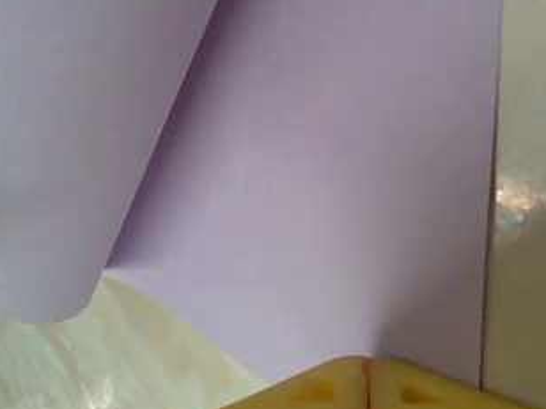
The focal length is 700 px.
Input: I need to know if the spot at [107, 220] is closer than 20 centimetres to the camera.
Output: yes
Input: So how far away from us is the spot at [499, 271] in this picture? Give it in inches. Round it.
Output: 3 inches
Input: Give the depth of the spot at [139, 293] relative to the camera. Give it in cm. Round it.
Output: 15 centimetres
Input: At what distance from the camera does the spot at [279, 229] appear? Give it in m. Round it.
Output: 0.10 metres
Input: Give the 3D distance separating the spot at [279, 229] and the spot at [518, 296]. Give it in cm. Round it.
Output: 4 centimetres
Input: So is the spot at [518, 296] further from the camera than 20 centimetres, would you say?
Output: no
